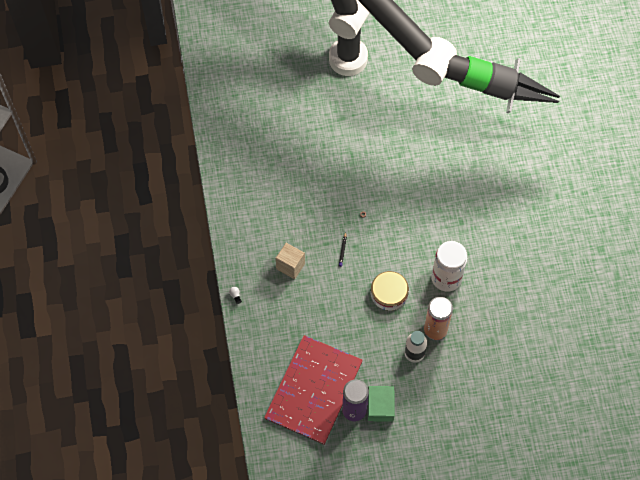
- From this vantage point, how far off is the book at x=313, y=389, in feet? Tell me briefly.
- From where the picture was taken, the book at x=313, y=389 is about 9.4 ft away.
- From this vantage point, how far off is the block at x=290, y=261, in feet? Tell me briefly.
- From where the picture was taken, the block at x=290, y=261 is about 9.6 ft away.
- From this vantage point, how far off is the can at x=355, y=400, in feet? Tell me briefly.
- From where the picture was taken, the can at x=355, y=400 is about 8.9 ft away.
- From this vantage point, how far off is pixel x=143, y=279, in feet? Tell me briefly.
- From where the picture was taken, pixel x=143, y=279 is about 12.9 ft away.
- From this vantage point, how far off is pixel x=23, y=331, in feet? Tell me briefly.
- From where the picture was taken, pixel x=23, y=331 is about 12.7 ft away.
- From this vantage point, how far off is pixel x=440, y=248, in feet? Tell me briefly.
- From where the picture was taken, pixel x=440, y=248 is about 9.4 ft away.
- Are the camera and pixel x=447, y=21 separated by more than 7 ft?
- yes
